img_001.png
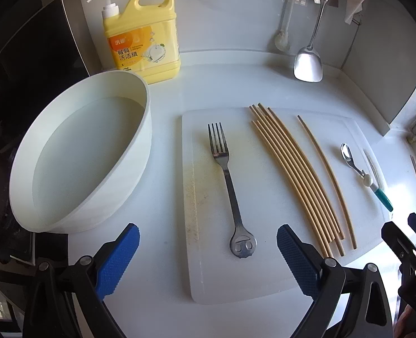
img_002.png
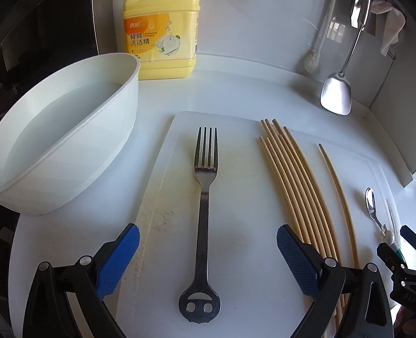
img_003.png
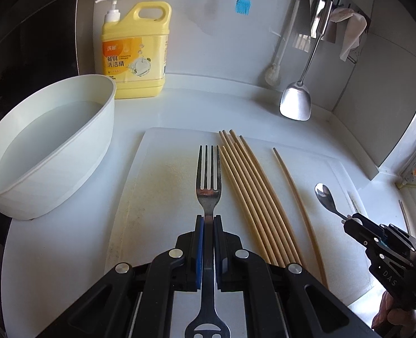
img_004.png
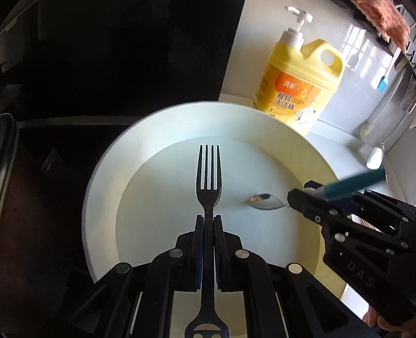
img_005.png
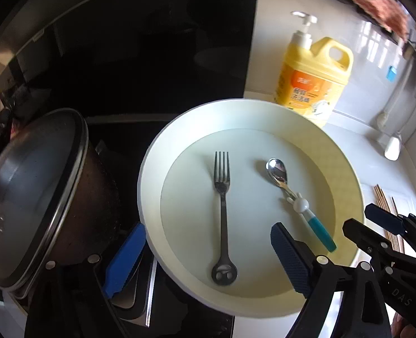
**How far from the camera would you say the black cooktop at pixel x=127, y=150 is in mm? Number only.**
294

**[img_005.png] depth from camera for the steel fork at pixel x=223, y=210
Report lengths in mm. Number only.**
207

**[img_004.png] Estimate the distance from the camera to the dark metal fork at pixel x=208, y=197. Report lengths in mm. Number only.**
143

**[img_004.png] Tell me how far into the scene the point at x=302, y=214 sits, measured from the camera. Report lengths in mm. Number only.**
115

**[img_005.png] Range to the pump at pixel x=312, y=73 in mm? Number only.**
219

